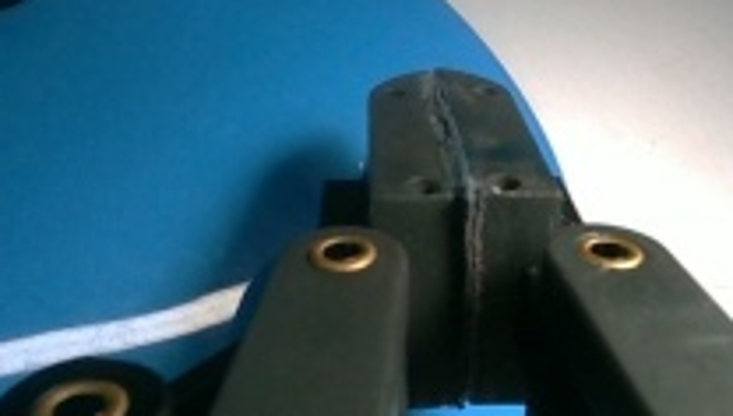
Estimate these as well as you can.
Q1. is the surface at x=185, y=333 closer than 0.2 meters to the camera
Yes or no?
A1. yes

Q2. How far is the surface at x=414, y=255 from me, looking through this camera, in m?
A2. roughly 0.079 meters

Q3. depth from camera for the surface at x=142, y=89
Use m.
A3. roughly 0.104 meters

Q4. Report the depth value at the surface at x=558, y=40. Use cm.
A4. roughly 21.7 centimeters

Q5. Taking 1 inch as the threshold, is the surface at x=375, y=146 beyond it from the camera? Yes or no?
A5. yes

